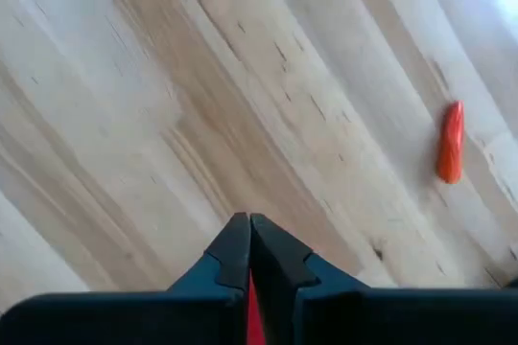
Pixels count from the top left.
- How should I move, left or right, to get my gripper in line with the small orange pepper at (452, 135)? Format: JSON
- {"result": "right"}
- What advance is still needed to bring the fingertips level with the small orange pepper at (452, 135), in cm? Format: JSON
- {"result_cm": 11.8}
